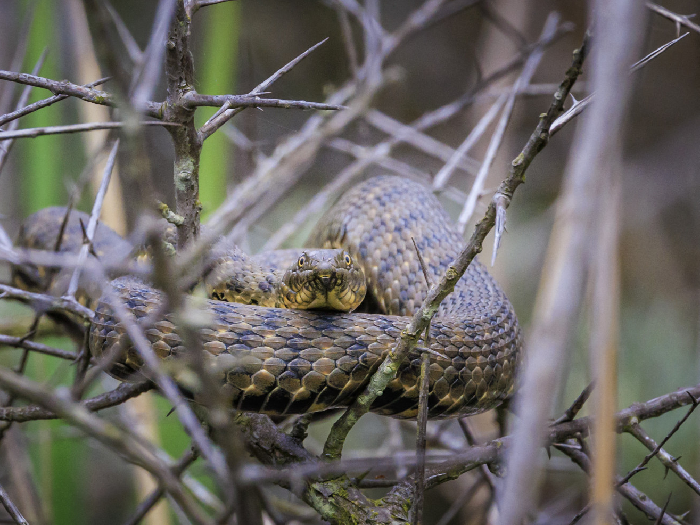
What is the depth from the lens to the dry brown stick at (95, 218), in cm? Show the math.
Edge pixels: (118, 140), (70, 297)
Real size parallel to the image plane ≈ 4.3 cm
Apparent size = sqrt((118 - 70)^2 + (297 - 140)^2) = 164 px
Focal length ≈ 11690 px
Depth = focal length * real size / apparent size = 11690 * 4.3 / 164 = 306.5 cm
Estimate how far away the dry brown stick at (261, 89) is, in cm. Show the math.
Edge pixels: (202, 141), (334, 107)
Real size parallel to the image plane ≈ 3.6 cm
Apparent size = sqrt((334 - 202)^2 + (141 - 107)^2) = 136 px
Depth = focal length * real size / apparent size = 11690 * 3.6 / 136 = 309.4 cm
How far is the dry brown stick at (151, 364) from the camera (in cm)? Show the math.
Edge pixels: (144, 284), (222, 483)
Real size parallel to the image plane ≈ 4.9 cm
Apparent size = sqrt((222 - 144)^2 + (483 - 284)^2) = 214 px
Depth = focal length * real size / apparent size = 11690 * 4.9 / 214 = 267.7 cm
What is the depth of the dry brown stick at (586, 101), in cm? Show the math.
Edge pixels: (549, 133), (681, 36)
Real size parallel to the image plane ≈ 4.3 cm
Apparent size = sqrt((681 - 549)^2 + (133 - 36)^2) = 164 px
Depth = focal length * real size / apparent size = 11690 * 4.3 / 164 = 306.5 cm
